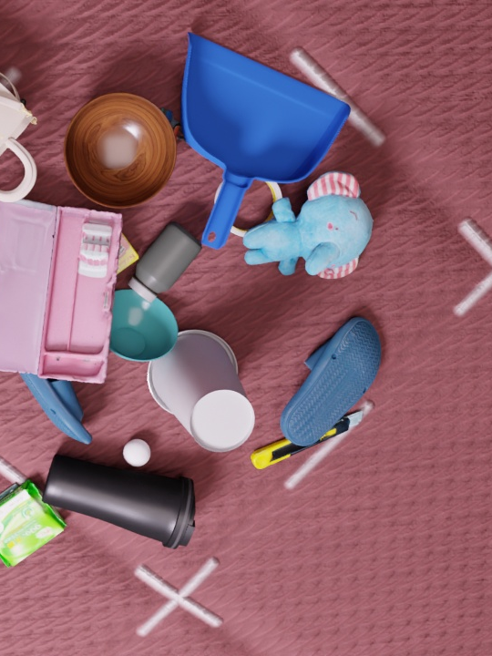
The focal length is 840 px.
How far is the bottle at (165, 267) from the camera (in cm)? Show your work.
Edges: (188, 232), (138, 294)
Physical size across the line of sight ≈ 11.1 cm
Size in pixels = sqrt((188 - 138)^2 + (294 - 232)^2) = 80 px
Depth = focal length * physical size / size in pixels = 840 * 11.1 / 80 = 116.5 cm
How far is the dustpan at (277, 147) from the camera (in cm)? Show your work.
Edges: (216, 43), (216, 249)
Physical size across the line of sight ≈ 27.6 cm
Size in pixels = 249 - 43 = 206 px
Depth = focal length * physical size / size in pixels = 840 * 27.6 / 206 = 112.5 cm
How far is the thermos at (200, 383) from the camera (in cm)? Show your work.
Edges: (165, 354), (248, 437)
Physical size across the line of sight ≈ 16.0 cm
Size in pixels = sqrt((248 - 165)^2 + (437 - 354)^2) = 117 px
Depth = focal length * physical size / size in pixels = 840 * 16.0 / 117 = 114.9 cm
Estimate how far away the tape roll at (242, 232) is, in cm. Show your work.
Edges: (213, 198), (281, 198)
Physical size across the line of sight ≈ 9.6 cm
Size in pixels = 281 - 213 = 68 px
Depth = focal length * physical size / size in pixels = 840 * 9.6 / 68 = 118.6 cm
